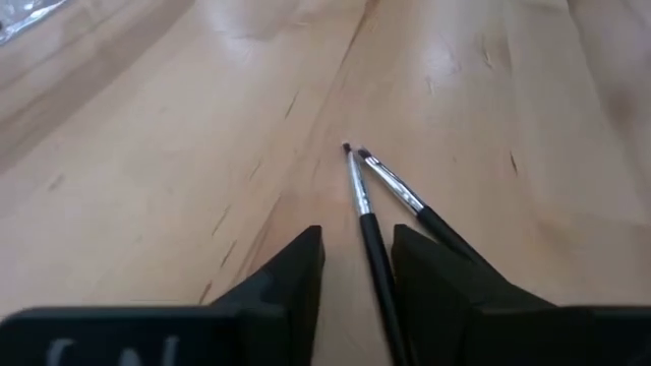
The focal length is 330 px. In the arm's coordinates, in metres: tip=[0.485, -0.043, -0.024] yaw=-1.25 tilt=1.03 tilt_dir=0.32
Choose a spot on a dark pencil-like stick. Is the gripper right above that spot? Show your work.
Dark pencil-like stick: pixel (373, 244)
Where the gripper would land: (358, 243)
Error right in the picture ≈ 0.003 m
Error up in the picture ≈ -0.011 m
Picture right, in the arm's axes = (cos(yaw), sin(yaw)) = (cos(-1.25), sin(-1.25)) = (0.315, -0.949)
Picture up, in the arm's axes = (-sin(yaw), cos(yaw)) = (0.949, 0.315)
Move = error right × picture right + error up × picture up = 0.003 × (0.315, -0.949) + (-0.011) × (0.949, 0.315) = (-0.009, -0.006) m
New position = tip + move = (0.485, -0.043) + (-0.009, -0.006) = (0.476, -0.049) m
Distance to move = √((-0.009)² + (-0.006)²) = 0.011 m
Lined up (within 0.02 m)? 0.011 < 0.02, so yes
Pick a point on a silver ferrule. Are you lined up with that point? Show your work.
Silver ferrule: pixel (362, 202)
Where the gripper would land: (358, 243)
Error right in the picture ≈ 0.000 m
Error up in the picture ≈ 0.001 m
Picture right, in the arm's axes = (cos(yaw), sin(yaw)) = (cos(-1.25), sin(-1.25)) = (0.315, -0.949)
Picture up, in the arm's axes = (-sin(yaw), cos(yaw)) = (0.949, 0.315)
Move = error right × picture right + error up × picture up = 0.000 × (0.315, -0.949) + 0.001 × (0.949, 0.315) = (0.001, 0.000) m
New position = tip + move = (0.485, -0.043) + (0.001, 0.000) = (0.486, -0.043) m
Distance to move = √(0.001² + 0.000²) = 0.001 m
Lined up (within 0.02 m)? 0.001 < 0.02, so yes
